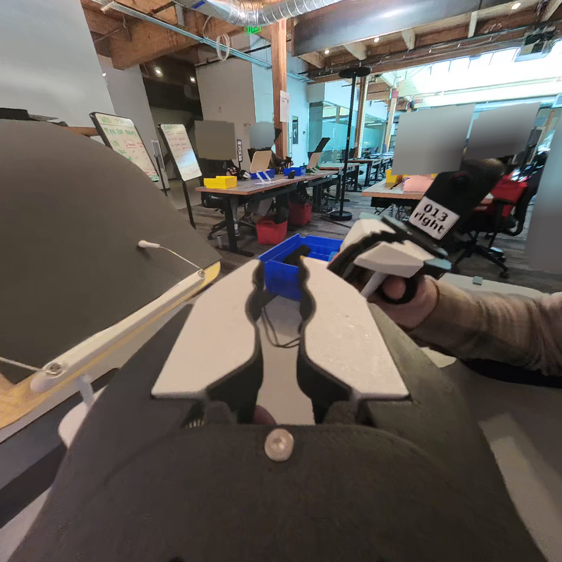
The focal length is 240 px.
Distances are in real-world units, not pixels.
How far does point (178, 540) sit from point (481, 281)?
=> 0.820 metres
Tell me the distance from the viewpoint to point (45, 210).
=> 0.282 metres
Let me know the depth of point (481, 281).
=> 0.637 metres
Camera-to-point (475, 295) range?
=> 0.332 metres
